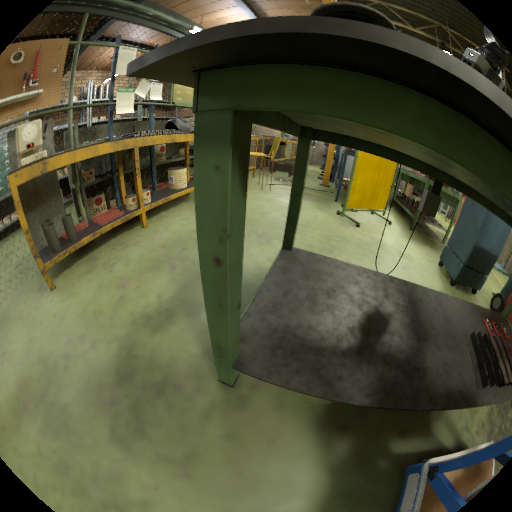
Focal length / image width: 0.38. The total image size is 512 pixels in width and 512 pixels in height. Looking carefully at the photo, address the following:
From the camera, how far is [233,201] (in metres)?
0.261

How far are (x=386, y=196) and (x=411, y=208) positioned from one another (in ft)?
2.845

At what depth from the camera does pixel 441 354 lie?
1.671ft

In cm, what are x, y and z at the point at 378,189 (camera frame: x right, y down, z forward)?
(161.6, -87.7, 213.7)

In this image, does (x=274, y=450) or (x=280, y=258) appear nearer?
(x=274, y=450)

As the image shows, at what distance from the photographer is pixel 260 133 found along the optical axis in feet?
13.901

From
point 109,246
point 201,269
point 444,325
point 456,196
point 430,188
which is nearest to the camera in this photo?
point 201,269

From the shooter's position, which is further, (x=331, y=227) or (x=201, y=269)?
(x=331, y=227)

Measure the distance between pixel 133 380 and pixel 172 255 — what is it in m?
0.908

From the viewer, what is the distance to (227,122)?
19.4 cm

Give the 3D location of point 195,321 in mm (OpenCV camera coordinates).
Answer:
(-294, 318, 885)

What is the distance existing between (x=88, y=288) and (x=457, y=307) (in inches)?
93.40

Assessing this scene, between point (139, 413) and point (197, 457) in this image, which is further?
point (139, 413)

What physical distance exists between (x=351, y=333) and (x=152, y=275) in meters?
1.139

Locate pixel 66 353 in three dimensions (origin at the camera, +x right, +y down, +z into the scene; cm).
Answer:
(-93.3, 48.0, 55.2)

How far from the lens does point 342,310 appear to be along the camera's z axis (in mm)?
751

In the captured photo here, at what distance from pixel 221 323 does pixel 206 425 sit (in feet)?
1.530

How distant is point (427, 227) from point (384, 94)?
4.013 meters

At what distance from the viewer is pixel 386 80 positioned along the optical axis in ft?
0.345

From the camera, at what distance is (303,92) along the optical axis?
0.482 feet

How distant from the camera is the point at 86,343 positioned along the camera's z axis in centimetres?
64.0

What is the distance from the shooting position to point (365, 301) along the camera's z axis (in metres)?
0.799

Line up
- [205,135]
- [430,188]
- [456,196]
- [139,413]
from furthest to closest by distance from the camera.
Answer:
[430,188] > [456,196] > [139,413] > [205,135]
